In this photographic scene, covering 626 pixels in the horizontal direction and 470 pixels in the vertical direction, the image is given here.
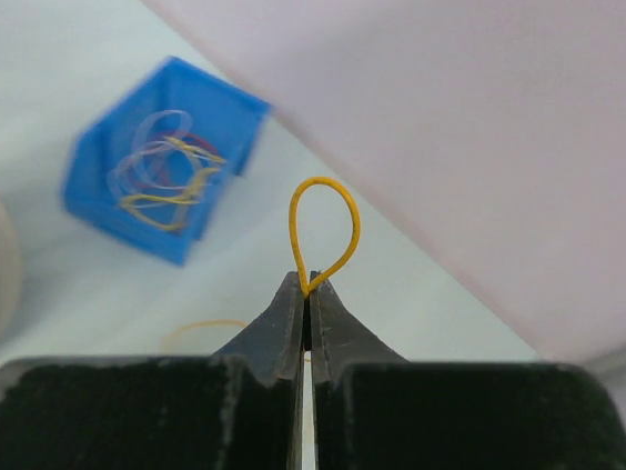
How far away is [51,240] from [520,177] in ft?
1.902

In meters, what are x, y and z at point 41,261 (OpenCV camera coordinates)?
(-0.299, 0.029, 0.473)

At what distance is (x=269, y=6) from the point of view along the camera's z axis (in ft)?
2.177

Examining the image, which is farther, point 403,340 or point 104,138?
point 403,340

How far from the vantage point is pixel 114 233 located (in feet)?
1.630

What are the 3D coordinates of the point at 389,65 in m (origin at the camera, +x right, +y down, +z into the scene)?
(0.105, -0.234, 0.596)

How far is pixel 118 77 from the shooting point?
67.8 centimetres

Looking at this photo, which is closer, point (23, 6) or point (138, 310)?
point (138, 310)

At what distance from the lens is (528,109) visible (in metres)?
0.520

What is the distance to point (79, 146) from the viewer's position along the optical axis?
1.471 ft

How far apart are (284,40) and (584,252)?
52.9cm

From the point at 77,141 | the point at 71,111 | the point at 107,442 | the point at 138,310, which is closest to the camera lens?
the point at 107,442

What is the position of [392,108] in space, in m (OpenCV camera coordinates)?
(0.114, -0.182, 0.625)

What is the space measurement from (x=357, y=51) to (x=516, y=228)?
0.333 metres

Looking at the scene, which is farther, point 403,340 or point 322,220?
point 322,220

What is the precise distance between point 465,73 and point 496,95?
4.7 cm

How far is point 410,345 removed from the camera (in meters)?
0.588

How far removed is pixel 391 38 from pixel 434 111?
114 mm

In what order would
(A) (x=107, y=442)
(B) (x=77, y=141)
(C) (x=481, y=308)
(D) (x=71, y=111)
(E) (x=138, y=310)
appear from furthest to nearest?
(C) (x=481, y=308)
(D) (x=71, y=111)
(E) (x=138, y=310)
(B) (x=77, y=141)
(A) (x=107, y=442)

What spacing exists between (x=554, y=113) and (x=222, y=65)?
0.550 meters

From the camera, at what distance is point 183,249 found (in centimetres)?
47.8

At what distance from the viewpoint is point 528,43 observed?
1.598 feet

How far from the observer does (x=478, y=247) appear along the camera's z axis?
0.650m
